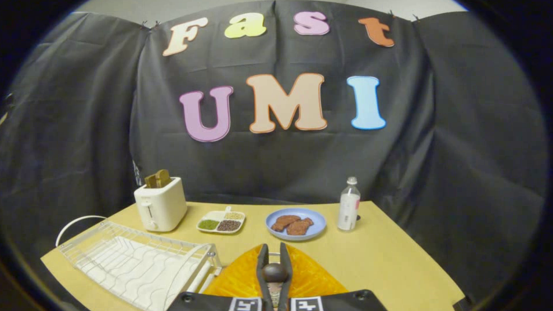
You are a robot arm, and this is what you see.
deeper of pixel [224, 281] and pixel [183, 67] = pixel [183, 67]
estimated 3D distance, pixel [124, 205] to pixel [180, 249] (mm) = 763
pixel [180, 249] depth from viewpoint (mm) = 446
pixel [124, 205] camera distance (mm) = 849
distance from camera to pixel [409, 174] (mm) = 795
depth reading for pixel [123, 201] (mm) = 848
depth of pixel [199, 115] (mm) = 895
